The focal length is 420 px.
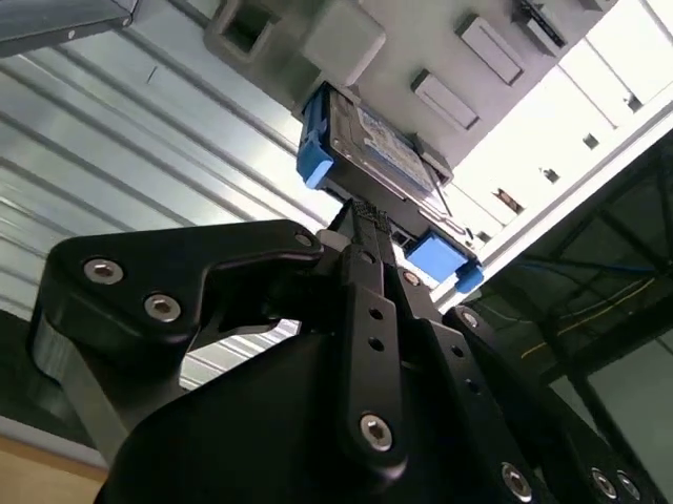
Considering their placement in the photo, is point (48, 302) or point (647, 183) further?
point (647, 183)

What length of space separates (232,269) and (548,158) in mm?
349

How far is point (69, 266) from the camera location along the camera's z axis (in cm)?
6.9

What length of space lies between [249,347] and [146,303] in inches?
17.05

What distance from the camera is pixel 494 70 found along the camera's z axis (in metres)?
0.303

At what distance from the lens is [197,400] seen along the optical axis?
64 mm

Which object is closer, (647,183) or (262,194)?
(262,194)

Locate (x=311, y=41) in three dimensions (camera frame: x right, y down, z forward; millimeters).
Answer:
(-9, -87, 172)

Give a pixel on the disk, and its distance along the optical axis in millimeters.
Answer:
(372, 146), 231 millimeters

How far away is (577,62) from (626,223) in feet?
4.004

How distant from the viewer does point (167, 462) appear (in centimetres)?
5.4

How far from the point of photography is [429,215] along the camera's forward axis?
0.701 feet

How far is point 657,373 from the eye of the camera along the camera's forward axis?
4.506 feet

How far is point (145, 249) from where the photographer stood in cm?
8.1

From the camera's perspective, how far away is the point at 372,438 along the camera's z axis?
0.062m

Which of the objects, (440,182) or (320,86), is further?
(440,182)

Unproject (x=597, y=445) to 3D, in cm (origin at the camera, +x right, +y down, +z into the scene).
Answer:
(5.7, 4.2, 8.9)

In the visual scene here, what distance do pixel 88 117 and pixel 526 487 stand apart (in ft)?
1.254
